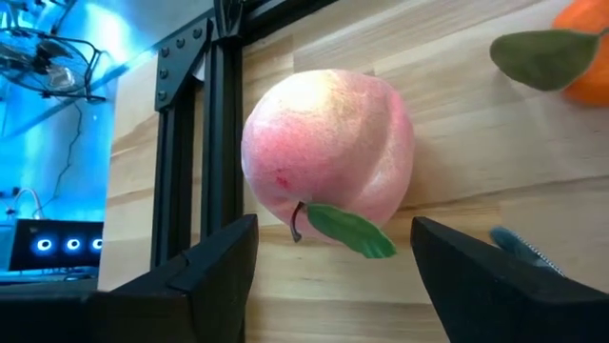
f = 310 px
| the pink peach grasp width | 0.069 meters |
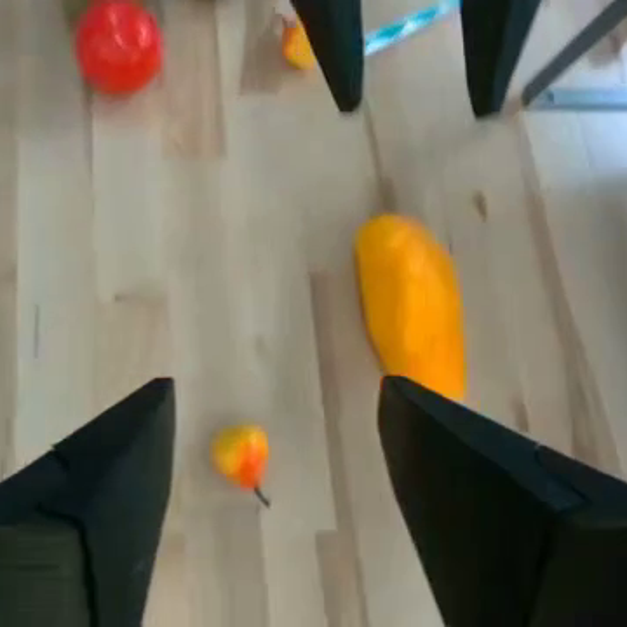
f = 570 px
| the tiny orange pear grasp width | 0.029 meters |
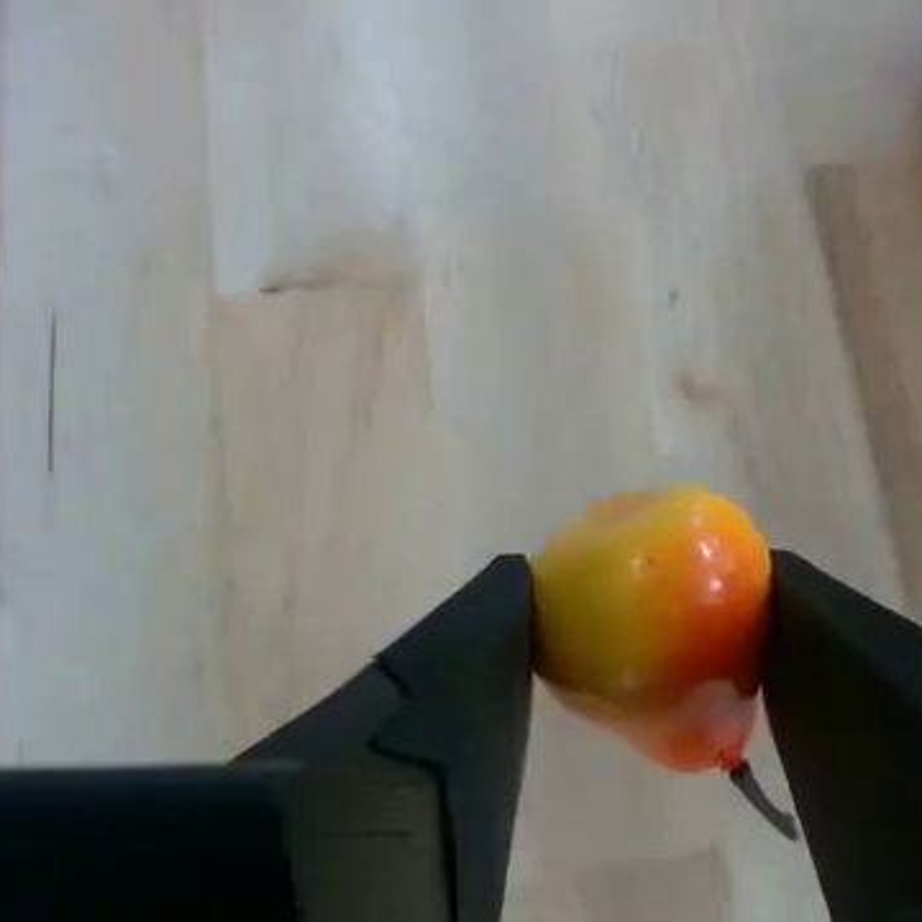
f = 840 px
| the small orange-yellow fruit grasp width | 0.026 meters |
